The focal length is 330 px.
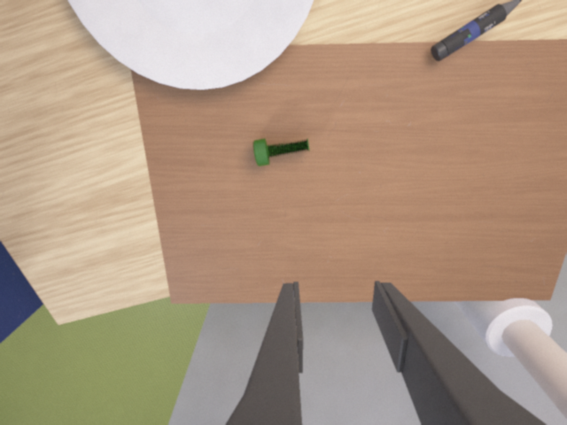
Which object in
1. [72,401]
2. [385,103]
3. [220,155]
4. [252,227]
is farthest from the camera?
[72,401]

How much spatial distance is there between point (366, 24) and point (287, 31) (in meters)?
0.085

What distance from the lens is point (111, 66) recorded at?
1.177ft

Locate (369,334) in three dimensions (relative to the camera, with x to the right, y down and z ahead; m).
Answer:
(0.200, 0.282, 0.763)

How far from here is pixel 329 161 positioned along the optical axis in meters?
0.393

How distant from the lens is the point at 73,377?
1.681m

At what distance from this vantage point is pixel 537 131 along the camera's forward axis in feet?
1.240

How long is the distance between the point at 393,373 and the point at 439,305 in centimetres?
22.0

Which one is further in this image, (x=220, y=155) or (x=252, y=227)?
(x=252, y=227)

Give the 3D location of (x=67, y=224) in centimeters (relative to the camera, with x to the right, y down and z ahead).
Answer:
(-28.1, 1.6, 42.9)

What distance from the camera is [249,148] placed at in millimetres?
388

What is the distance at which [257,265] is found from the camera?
44.7 cm

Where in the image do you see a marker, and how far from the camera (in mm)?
(472, 30), 326 mm

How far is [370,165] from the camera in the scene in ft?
1.294

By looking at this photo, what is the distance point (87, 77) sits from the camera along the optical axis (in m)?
0.363

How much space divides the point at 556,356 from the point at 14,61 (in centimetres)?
70.1

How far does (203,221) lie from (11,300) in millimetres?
395

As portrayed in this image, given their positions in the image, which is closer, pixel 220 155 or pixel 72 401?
pixel 220 155

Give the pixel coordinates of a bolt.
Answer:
[272,150]
